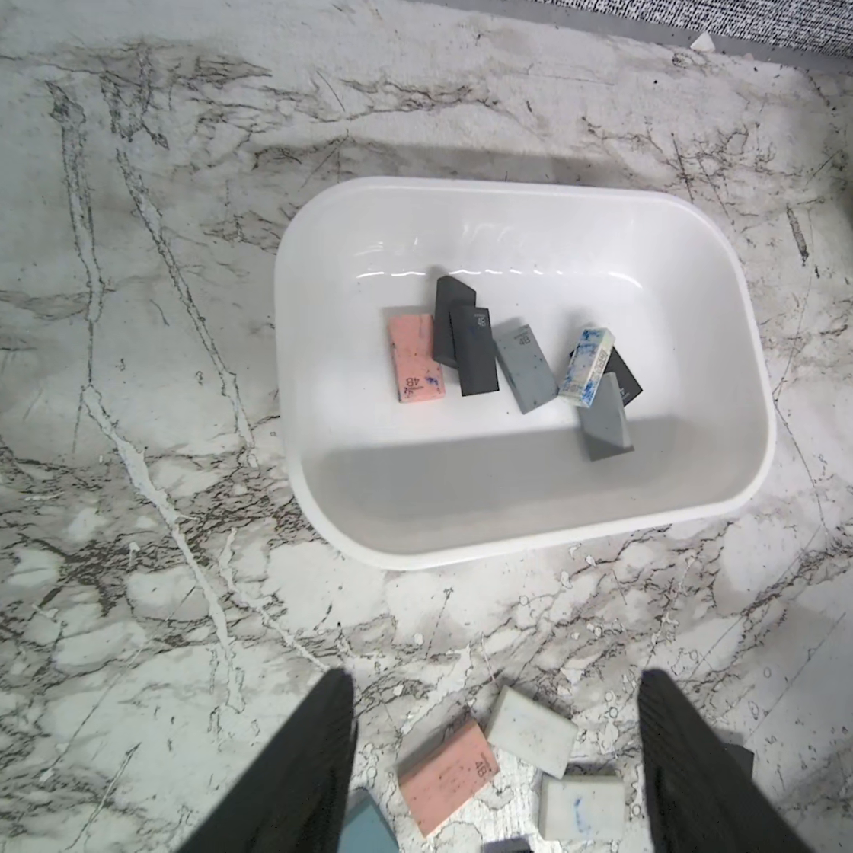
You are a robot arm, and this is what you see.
- lateral correction for the white eraser located at [528, 730]: right
- the black eraser located at [468, 317] sideways distance from gripper: left 1.0 centimeters
- the pink eraser located at [448, 778] gripper-relative location: left 1.8 centimeters, then down 16.5 centimeters, then forward 7.6 centimeters
- the black eraser located at [468, 317] forward distance from tips along the tool axis: 19.7 centimeters
- fingertip approach offset of the white eraser located at [528, 730]: 9.5 centimeters
